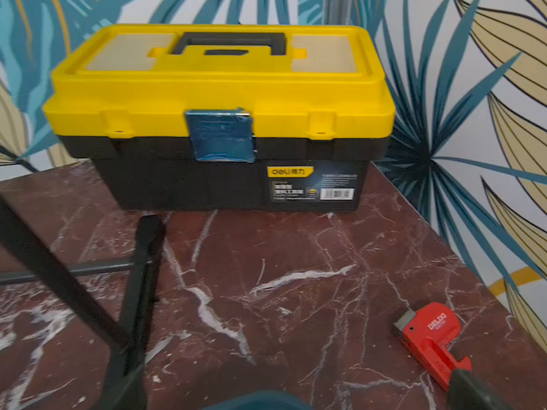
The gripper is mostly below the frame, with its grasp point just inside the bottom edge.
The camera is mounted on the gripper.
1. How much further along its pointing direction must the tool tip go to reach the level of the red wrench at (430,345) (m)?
0.153m more.
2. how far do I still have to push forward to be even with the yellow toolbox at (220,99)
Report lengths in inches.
10.1in along the approach axis.
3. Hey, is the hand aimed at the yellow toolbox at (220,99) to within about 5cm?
no
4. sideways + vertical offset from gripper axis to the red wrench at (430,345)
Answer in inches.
Move the gripper 5.1in right and 6.1in down.
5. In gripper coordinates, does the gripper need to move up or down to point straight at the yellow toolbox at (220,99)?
Go up.
